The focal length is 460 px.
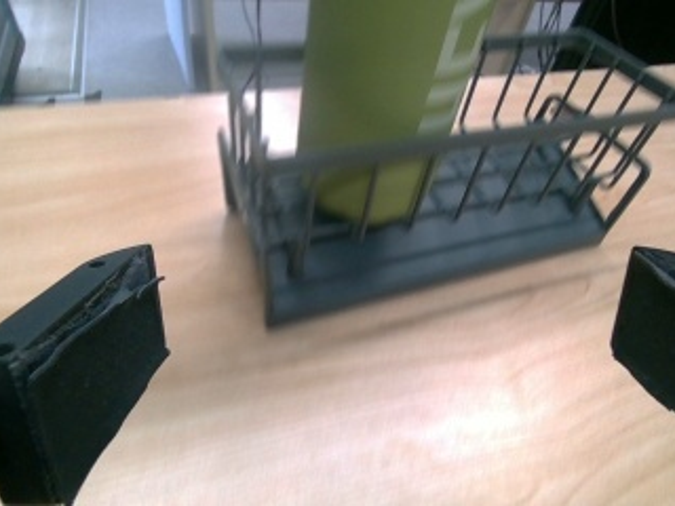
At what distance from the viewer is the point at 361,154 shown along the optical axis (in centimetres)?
17.2

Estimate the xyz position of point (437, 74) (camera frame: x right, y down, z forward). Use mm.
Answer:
(42, -74, 189)

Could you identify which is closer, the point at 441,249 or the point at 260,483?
the point at 260,483

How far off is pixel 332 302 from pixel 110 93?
1645 millimetres

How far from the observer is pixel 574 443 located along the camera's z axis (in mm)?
208

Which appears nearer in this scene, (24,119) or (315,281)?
(315,281)

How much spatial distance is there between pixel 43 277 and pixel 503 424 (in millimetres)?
239

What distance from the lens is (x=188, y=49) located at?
5.406 ft

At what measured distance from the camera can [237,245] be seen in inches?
10.37

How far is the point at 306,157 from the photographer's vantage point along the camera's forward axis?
0.165 meters

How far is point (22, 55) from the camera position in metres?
1.642

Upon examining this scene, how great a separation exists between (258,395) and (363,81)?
0.144 meters

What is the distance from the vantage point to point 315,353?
8.77 inches

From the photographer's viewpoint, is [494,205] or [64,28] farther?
[64,28]

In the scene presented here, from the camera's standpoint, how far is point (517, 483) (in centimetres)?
19.3

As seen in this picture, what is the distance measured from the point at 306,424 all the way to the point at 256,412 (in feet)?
0.075

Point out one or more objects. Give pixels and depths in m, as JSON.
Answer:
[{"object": "bottle", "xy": [378, 93], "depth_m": 0.192}, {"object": "basket", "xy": [418, 277], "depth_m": 0.246}]

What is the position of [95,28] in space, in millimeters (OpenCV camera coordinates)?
(-977, -910, 1845)
